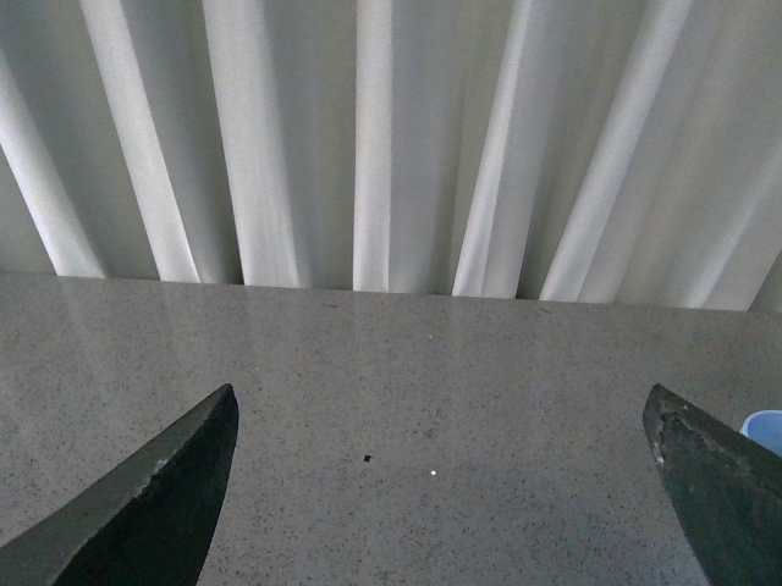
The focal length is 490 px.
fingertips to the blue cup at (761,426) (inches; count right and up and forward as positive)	10, -7, 7
